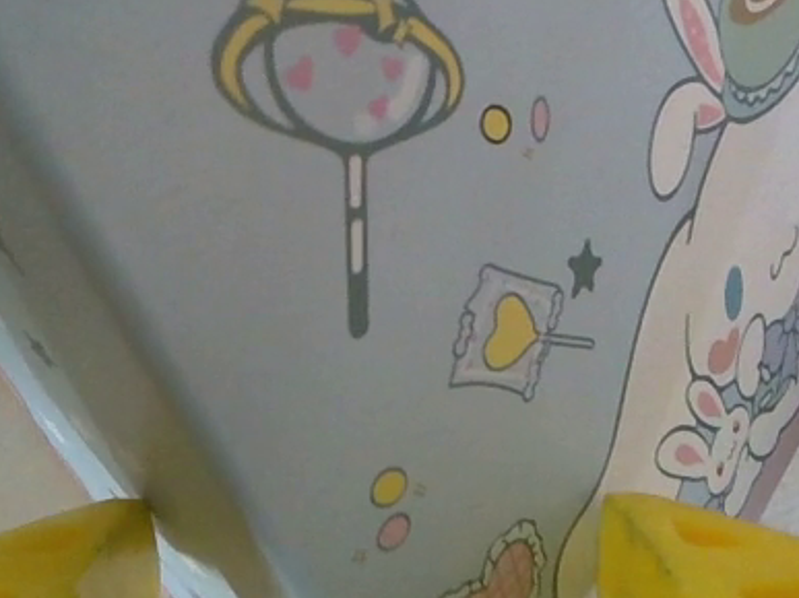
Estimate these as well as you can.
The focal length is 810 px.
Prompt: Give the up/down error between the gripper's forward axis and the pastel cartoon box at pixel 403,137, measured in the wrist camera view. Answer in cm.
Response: Should be 5 cm up.

